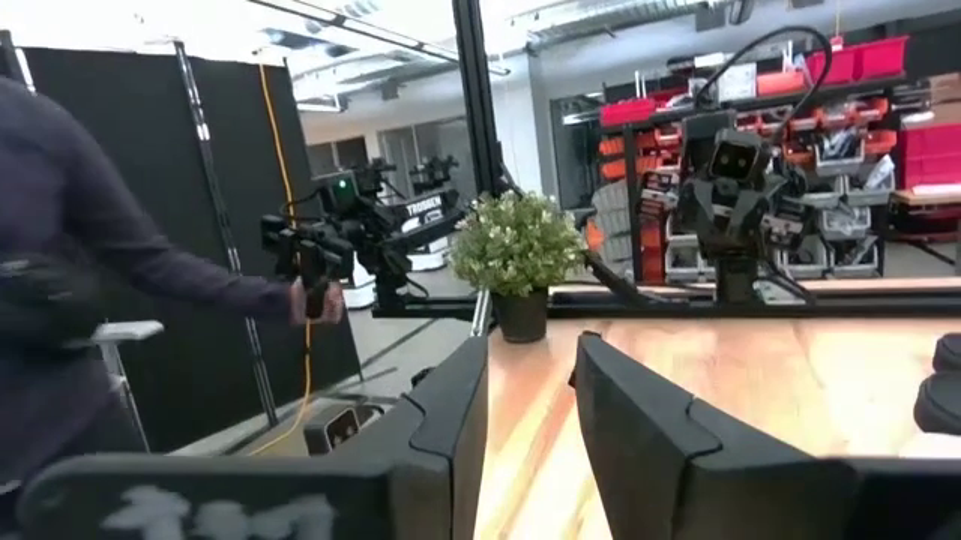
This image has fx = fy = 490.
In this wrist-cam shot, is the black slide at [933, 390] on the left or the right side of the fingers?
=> right
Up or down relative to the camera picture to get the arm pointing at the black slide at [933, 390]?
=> down
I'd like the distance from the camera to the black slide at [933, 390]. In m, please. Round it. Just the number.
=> 0.31
